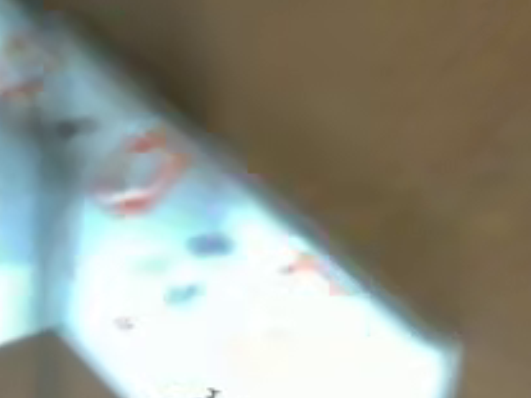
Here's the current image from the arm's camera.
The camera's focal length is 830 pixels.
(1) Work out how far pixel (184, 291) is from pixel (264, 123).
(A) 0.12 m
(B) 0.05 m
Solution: B
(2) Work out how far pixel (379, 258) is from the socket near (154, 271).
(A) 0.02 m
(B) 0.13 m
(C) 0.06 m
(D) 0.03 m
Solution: C
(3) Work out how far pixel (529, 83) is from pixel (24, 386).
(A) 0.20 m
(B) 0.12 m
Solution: A
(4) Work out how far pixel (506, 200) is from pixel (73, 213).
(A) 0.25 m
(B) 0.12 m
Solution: B
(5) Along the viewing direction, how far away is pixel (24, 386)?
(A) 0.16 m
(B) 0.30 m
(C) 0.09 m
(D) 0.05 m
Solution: B
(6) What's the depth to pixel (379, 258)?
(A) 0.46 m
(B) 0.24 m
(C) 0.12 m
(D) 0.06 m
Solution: B
